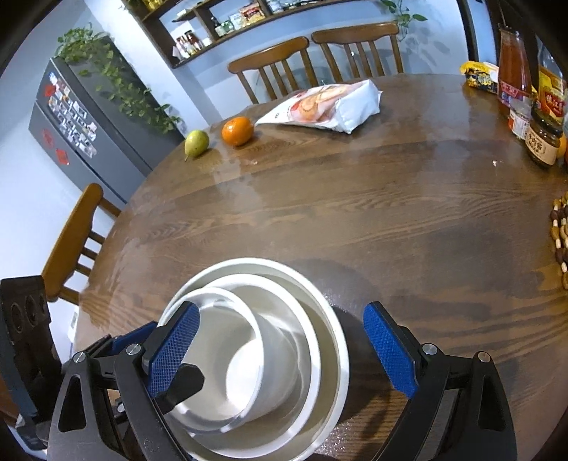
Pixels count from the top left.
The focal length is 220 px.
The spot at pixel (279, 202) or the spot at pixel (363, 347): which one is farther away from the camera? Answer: spot at pixel (279, 202)
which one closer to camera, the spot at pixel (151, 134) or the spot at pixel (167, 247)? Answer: spot at pixel (167, 247)
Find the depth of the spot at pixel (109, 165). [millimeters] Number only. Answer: 963
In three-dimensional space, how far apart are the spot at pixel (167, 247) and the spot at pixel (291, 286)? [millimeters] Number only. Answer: 241
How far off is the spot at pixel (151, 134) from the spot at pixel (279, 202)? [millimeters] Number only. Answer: 1297
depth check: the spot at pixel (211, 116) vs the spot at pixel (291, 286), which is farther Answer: spot at pixel (211, 116)
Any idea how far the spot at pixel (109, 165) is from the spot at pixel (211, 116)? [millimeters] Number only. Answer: 732
